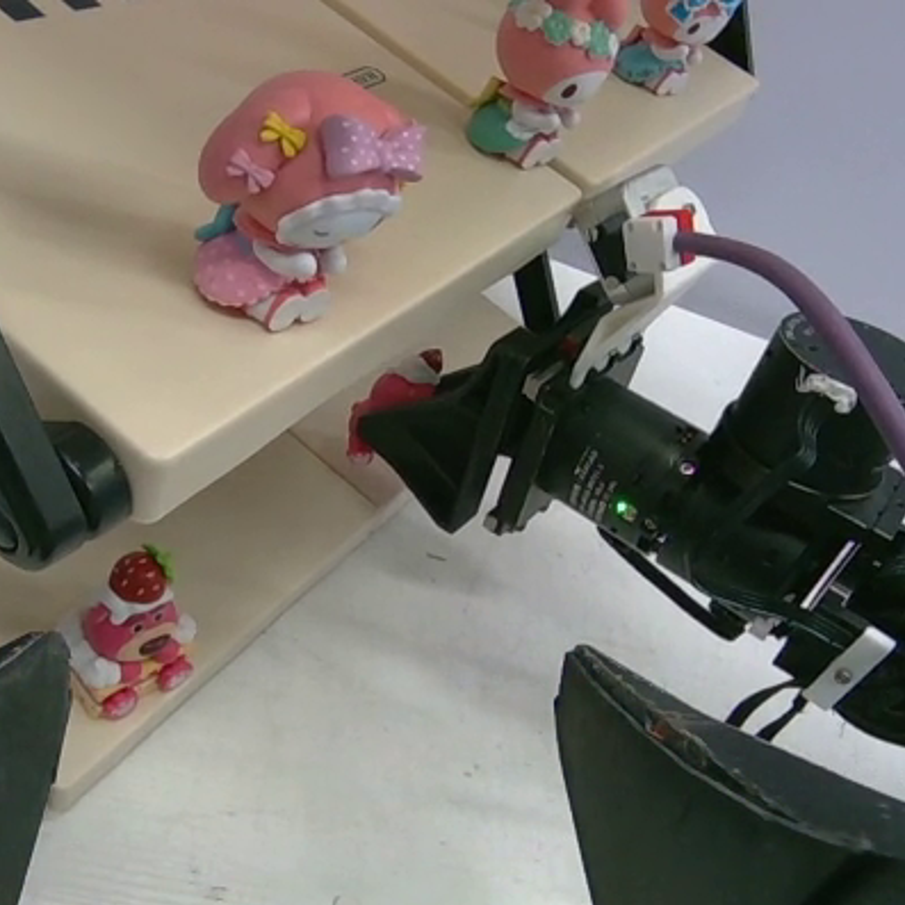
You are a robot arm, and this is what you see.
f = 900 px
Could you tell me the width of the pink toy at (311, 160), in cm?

roughly 3.8 cm

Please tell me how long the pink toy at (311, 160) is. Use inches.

roughly 2.3 in

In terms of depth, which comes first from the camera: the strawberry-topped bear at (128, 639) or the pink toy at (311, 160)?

the pink toy

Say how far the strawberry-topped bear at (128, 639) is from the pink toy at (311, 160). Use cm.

roughly 20.7 cm

